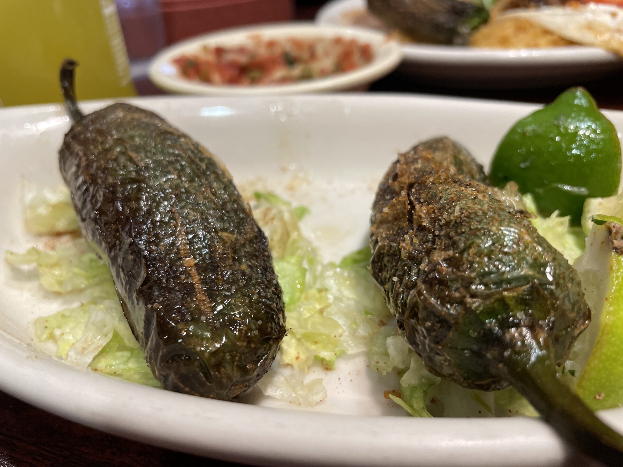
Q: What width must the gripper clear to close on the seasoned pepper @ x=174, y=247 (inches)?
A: About 1.3 in.
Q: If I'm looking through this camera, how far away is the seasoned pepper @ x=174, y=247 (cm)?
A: About 13.2 cm.
